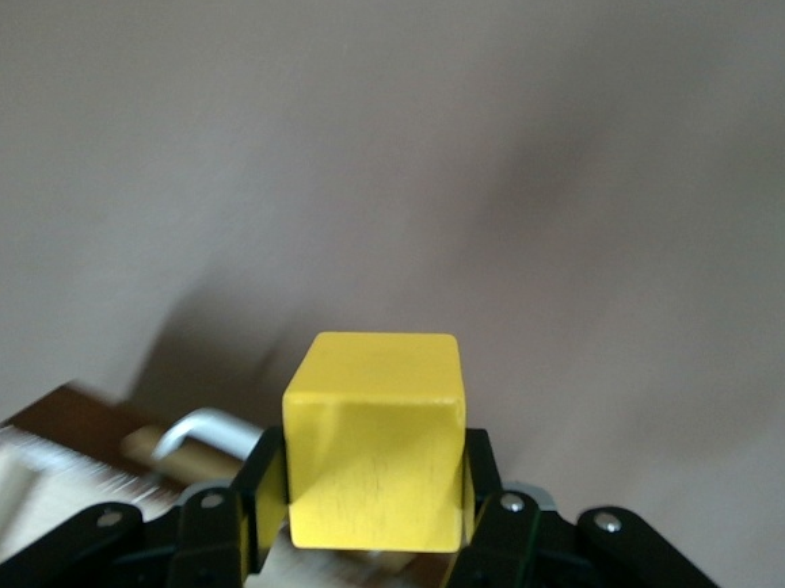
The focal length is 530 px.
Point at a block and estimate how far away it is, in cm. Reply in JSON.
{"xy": [373, 400], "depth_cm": 13.8}
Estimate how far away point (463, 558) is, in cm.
9.1
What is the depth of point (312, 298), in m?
0.473
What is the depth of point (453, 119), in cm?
45.8
